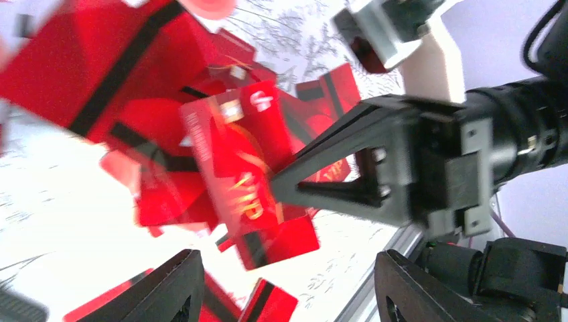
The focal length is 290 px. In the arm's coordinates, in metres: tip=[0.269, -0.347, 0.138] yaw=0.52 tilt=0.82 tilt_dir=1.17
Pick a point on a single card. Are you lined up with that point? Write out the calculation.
Single card: at (235, 171)
Where the gripper would land if lowered vertically: (168, 216)
Error right in the picture ≈ 0.020 m
Error up in the picture ≈ 0.030 m
Picture right, in the arm's axes = (cos(yaw), sin(yaw)) = (cos(0.52), sin(0.52)) = (0.868, 0.497)
Picture up, in the arm's axes = (-sin(yaw), cos(yaw)) = (-0.497, 0.868)
Move = error right × picture right + error up × picture up = 0.020 × (0.868, 0.497) + 0.030 × (-0.497, 0.868) = (0.002, 0.036) m
New position = tip + move = (0.269, -0.347) + (0.002, 0.036) = (0.271, -0.311) m
Distance to move = √(0.002² + 0.036²) = 0.036 m
Lined up (within 0.02 m)? 0.036 ≥ 0.02, so no
